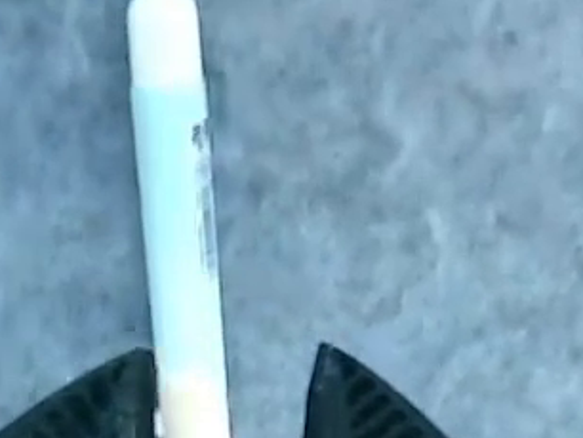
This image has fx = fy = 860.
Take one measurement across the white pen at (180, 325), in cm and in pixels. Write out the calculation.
Real size ≈ 1.2 cm
Edge pixels: (154, 327), (222, 322)
Apparent size = √((222 − 154)² + (327 − 322)²) = 68 px
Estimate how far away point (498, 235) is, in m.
0.150
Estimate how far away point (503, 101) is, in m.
0.144
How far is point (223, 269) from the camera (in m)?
0.153
